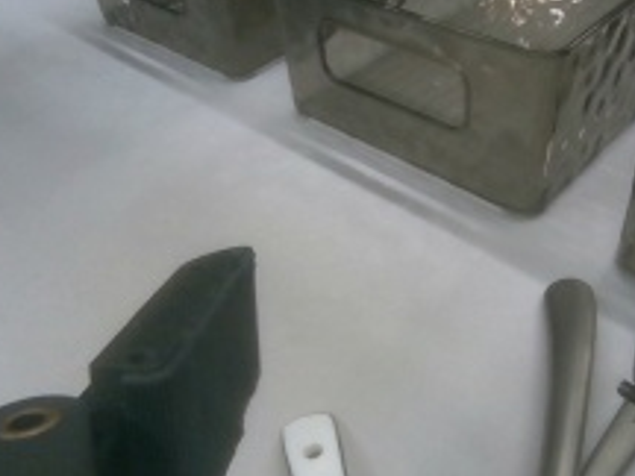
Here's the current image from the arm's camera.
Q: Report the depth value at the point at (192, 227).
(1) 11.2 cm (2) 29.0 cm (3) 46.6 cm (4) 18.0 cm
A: 2
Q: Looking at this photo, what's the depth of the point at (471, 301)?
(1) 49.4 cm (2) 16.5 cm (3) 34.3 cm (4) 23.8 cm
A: 4
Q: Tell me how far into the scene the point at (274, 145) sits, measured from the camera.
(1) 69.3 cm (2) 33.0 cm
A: 2
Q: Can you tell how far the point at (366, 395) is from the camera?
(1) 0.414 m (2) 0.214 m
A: 2
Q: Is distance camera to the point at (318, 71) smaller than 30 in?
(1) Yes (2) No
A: 1
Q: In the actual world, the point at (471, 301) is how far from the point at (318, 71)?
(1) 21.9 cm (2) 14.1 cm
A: 2
